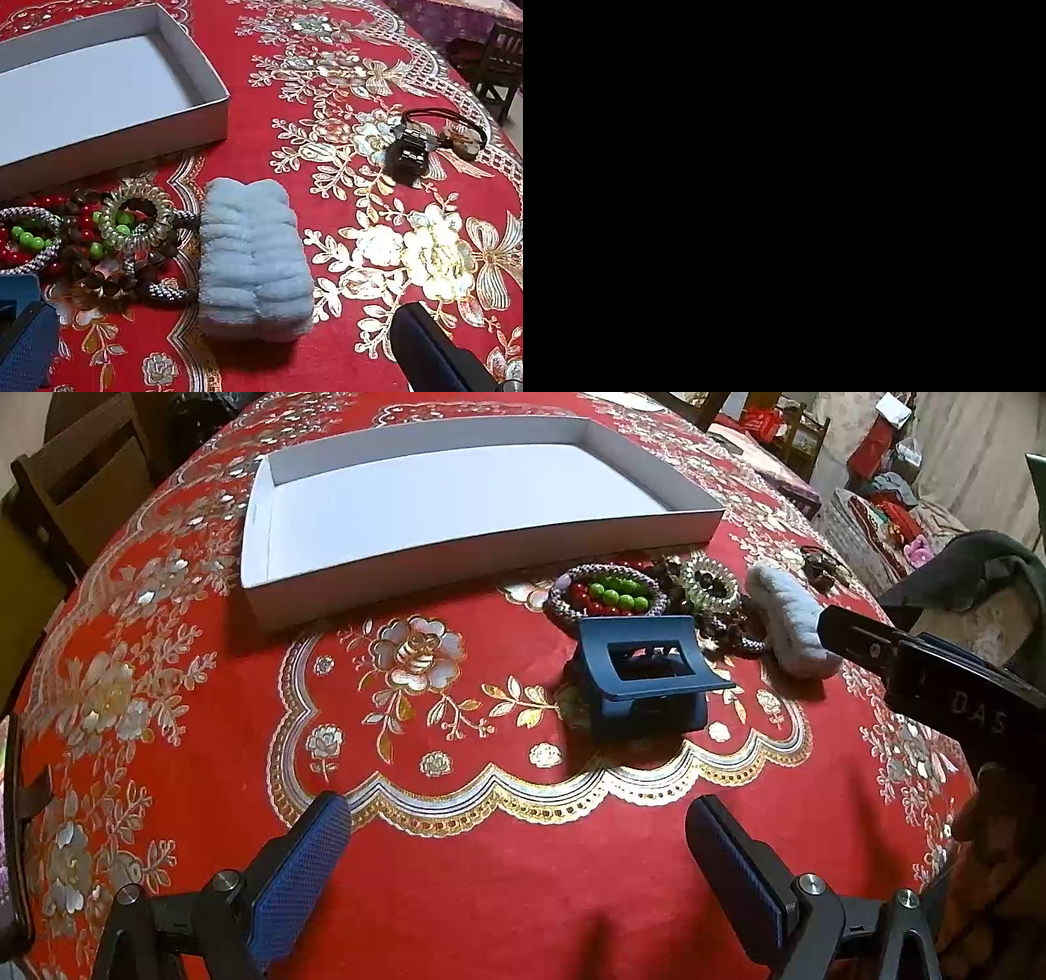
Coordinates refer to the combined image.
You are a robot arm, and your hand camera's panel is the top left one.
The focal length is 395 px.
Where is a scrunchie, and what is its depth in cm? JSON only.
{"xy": [257, 258], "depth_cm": 16.9}
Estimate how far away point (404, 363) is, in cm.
9.9
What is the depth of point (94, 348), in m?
0.175
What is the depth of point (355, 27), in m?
0.418
